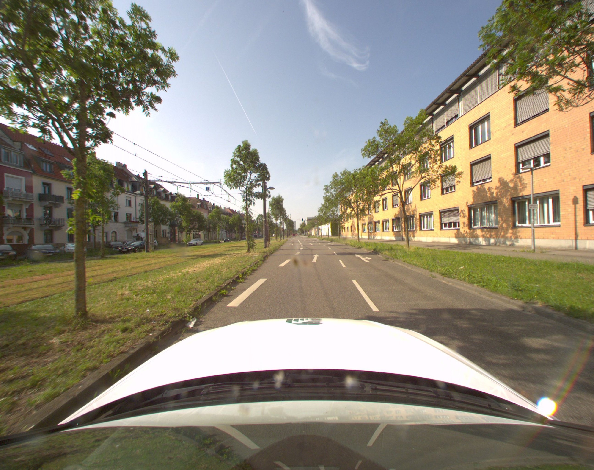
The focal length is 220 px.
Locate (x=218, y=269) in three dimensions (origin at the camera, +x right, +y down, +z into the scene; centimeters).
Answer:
(-331, 140, 886)

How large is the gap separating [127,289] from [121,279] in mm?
2571

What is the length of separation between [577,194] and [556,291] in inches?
460

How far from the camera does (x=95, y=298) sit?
5.33 meters

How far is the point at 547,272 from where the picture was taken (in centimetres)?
694

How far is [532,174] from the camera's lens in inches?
548

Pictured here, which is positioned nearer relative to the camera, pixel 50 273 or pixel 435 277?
pixel 435 277

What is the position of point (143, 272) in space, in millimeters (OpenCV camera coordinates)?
(-7009, 1696, 9900)

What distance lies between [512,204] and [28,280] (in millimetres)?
26276

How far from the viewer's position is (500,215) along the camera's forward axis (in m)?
16.1

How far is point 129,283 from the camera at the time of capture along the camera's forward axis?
7047mm

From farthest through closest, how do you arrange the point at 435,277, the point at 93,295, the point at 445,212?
the point at 445,212, the point at 435,277, the point at 93,295

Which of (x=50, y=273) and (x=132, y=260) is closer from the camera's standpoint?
(x=50, y=273)

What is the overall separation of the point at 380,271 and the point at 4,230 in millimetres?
42864

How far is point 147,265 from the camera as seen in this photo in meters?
12.4

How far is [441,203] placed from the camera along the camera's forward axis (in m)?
22.6

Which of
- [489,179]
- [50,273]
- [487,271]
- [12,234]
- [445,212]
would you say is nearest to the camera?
[487,271]

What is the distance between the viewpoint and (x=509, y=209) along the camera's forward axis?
15526mm

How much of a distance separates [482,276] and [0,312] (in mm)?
11939

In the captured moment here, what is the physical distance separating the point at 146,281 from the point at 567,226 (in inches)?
803

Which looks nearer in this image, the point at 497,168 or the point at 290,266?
the point at 290,266

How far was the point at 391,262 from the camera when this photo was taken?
1228 cm

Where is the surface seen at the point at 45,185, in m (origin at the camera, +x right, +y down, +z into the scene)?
(-37.14, -6.87, 32.32)
